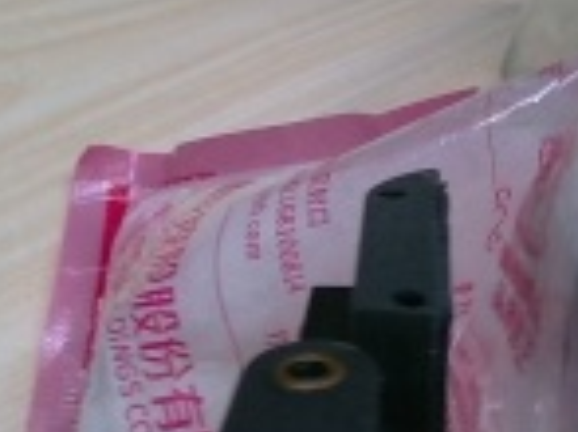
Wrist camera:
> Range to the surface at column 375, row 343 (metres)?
0.080 metres
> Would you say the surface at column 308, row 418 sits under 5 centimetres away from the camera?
nope
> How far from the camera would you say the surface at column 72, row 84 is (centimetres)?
24.5 centimetres
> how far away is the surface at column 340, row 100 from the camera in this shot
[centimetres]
25.3 centimetres
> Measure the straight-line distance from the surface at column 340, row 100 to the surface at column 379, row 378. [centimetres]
18.5 centimetres
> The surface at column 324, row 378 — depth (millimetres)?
75 millimetres
